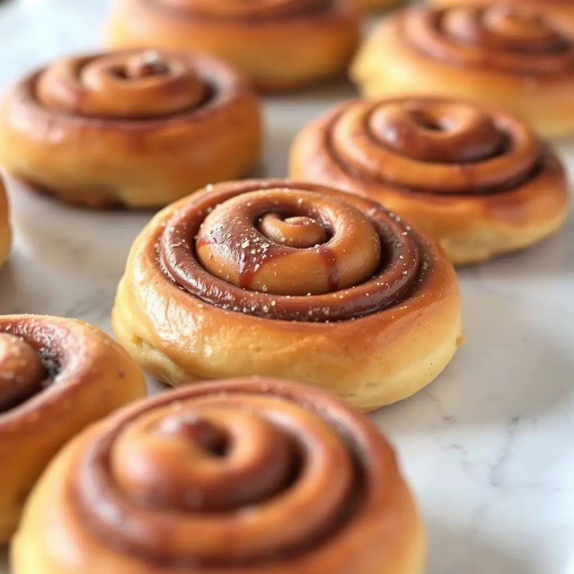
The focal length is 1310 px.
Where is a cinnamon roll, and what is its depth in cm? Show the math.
Pixel: (290, 291)
Edges: (123, 277), (459, 311)
Size in pixels = √((459 − 123)² + (311 − 277)²) = 338 px
True size ≈ 9.7 cm
Distance from the camera = focal length × true size ÷ size in pixels = 1310 × 9.7 ÷ 338 = 37.6 cm
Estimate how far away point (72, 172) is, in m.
0.466
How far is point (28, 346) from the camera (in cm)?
34.2
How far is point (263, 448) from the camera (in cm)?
29.3
